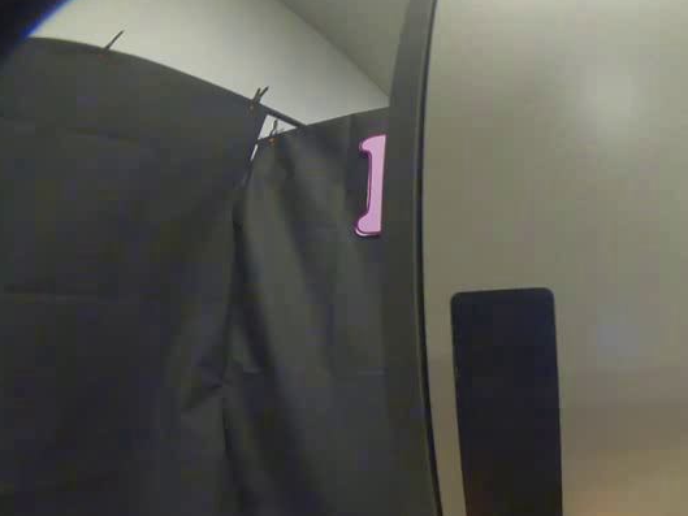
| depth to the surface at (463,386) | 10.7 cm |
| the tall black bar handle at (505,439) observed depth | 9.9 cm |
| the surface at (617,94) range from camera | 14.6 cm |
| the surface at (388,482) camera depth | 77.8 cm |
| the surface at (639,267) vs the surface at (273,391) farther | the surface at (273,391) |
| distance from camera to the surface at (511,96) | 17.1 cm |
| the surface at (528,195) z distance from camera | 15.4 cm |
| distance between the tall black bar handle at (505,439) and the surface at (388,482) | 82.7 cm |
